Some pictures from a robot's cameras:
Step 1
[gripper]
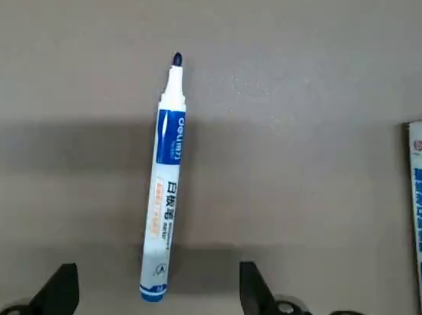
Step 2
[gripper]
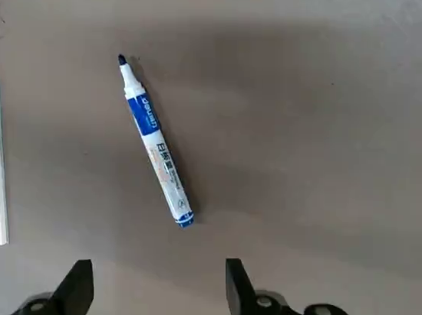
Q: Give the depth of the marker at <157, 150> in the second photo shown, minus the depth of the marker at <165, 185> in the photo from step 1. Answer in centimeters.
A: 5.4 cm
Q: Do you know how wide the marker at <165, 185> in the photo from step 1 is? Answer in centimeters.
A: 1.5 cm
